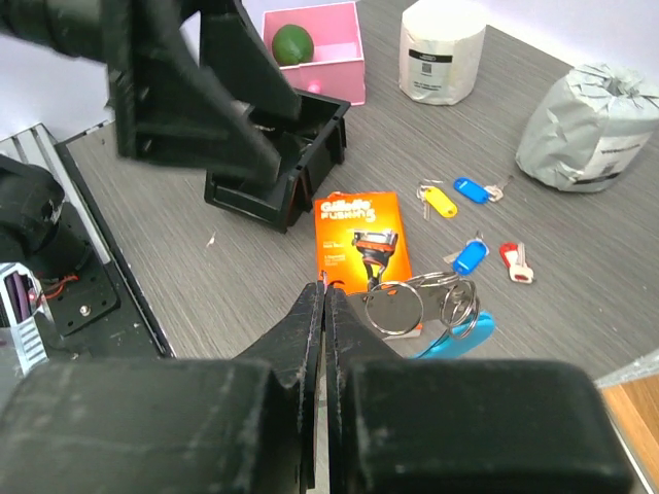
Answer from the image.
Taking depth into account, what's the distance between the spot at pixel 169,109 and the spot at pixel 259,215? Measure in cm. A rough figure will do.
About 27 cm.
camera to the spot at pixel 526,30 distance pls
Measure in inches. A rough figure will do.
It's 26 in away.
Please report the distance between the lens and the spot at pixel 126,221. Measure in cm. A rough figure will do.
The camera is 53 cm from the spot at pixel 126,221.
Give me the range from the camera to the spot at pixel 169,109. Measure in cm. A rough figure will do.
The camera is 21 cm from the spot at pixel 169,109.
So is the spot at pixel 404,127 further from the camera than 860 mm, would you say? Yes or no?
No.
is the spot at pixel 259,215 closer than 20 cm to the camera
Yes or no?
No.
